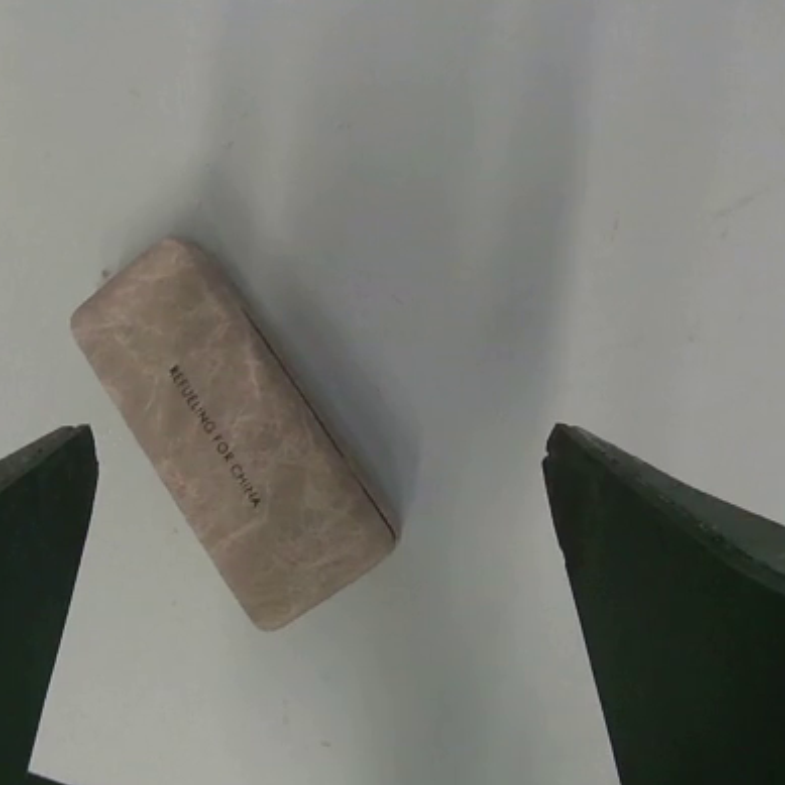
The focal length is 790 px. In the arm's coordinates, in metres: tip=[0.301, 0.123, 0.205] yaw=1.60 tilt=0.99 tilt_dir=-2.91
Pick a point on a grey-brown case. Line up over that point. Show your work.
Grey-brown case: at (281, 509)
Spot straight below the gripper: (456, 419)
Gap right in the picture ≈ -0.064 m
Gap up in the picture ≈ -0.034 m
Picture right, in the arm's axes = (cos(yaw), sin(yaw)) = (cos(1.60), sin(1.60)) = (-0.029, 1.000)
Picture up, in the arm's axes = (-sin(yaw), cos(yaw)) = (-1.000, -0.029)
Move = gap right × picture right + gap up × picture up = -0.064 × (-0.029, 1.000) + (-0.034) × (-1.000, -0.029) = (0.036, -0.063) m
Goal = tip + move = (0.301, 0.123) + (0.036, -0.063) = (0.337, 0.060) m
Length of the move = √(0.036² + (-0.063)²) = 0.073 m
Lined up before moving (within 0.02 m)? 0.073 ≥ 0.02, so no
